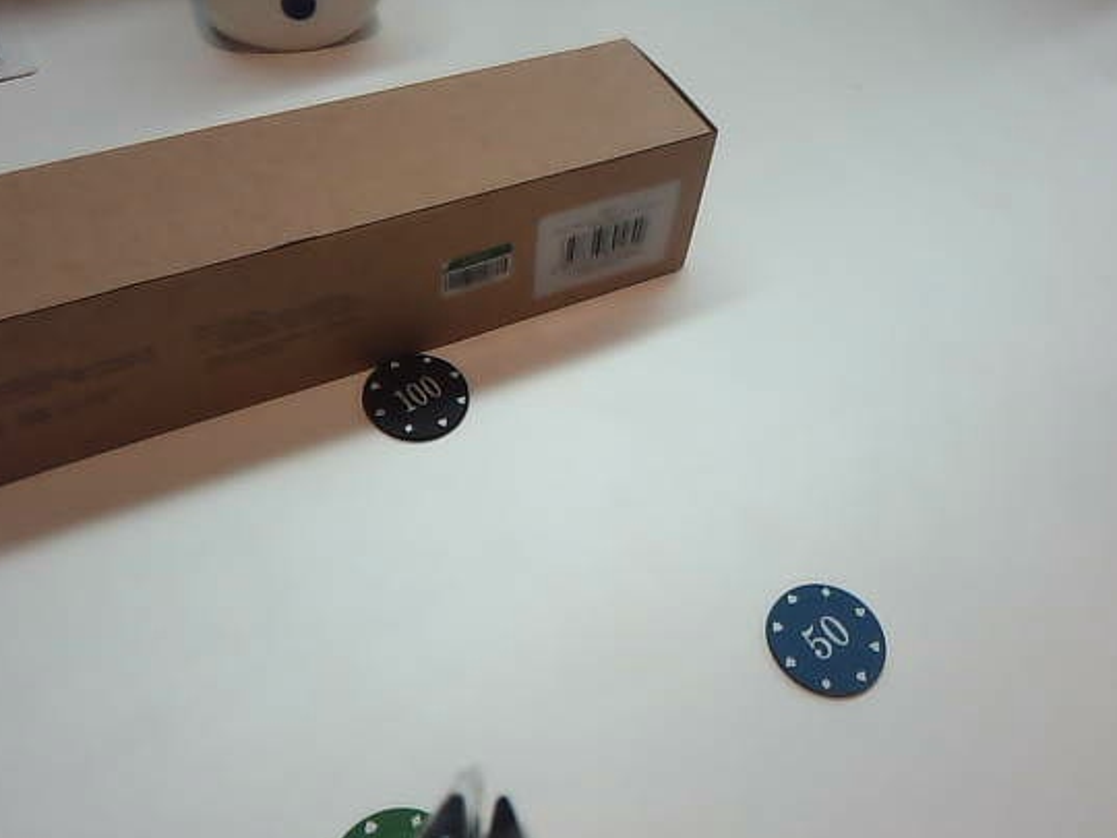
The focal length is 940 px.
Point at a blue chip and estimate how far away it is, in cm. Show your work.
Location: (826, 638)
Edge pixels: (770, 612), (881, 668)
Apparent size = sqrt((881 - 770)**2 + (668 - 612)**2) = 124 px
Real size ~ 3.8 cm
Distance from the camera = focal length * real size / apparent size = 940 * 3.8 / 124 = 28.8 cm
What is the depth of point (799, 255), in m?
0.410
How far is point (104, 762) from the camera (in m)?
0.264
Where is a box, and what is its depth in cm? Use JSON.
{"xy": [89, 303], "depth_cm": 27.4}
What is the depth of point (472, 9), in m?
0.492
